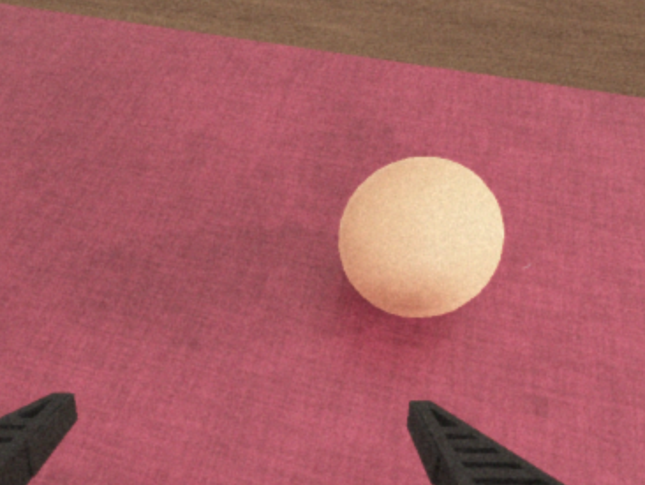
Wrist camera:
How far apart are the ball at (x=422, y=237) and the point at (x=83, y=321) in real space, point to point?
134 mm
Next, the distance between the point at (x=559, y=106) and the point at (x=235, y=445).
237 mm
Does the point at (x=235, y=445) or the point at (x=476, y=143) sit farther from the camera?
the point at (x=476, y=143)
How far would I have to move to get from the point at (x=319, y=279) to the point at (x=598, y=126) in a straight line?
170 mm
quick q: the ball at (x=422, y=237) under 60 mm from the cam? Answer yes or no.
no
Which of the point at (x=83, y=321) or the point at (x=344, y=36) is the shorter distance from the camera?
the point at (x=83, y=321)
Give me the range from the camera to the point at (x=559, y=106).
274 mm
